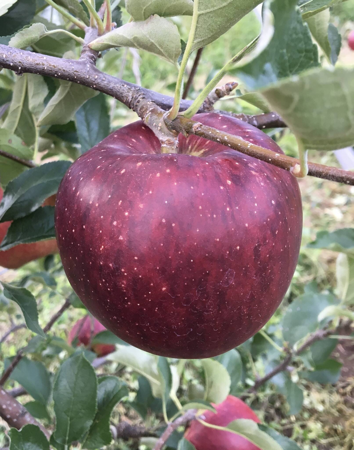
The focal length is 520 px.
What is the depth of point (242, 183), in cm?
17.7
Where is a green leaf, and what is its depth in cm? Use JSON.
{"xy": [144, 38], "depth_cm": 18.2}
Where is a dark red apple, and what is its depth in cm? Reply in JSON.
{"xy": [179, 239], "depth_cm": 17.0}
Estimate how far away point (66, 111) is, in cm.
25.5
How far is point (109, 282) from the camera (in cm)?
17.9
